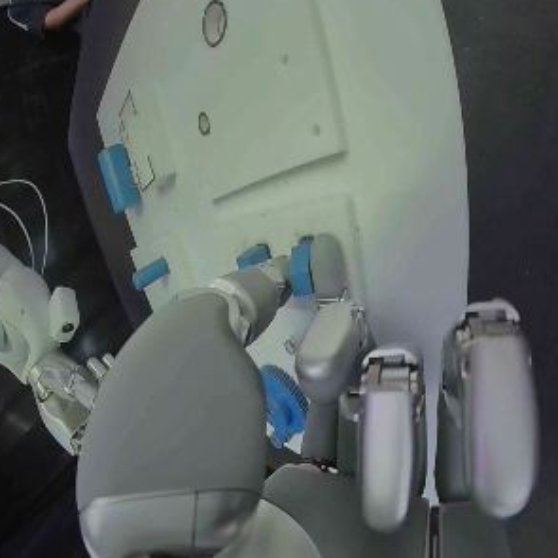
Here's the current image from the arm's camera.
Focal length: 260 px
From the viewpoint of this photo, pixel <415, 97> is 8.6 cm away.
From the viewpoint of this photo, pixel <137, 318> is 53.5 cm away.
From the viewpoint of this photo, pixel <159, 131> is 19.5 cm away.
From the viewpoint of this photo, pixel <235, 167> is 15.2 cm away.
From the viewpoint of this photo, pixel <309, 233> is 13.6 cm away.
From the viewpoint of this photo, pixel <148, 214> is 27.5 cm away.
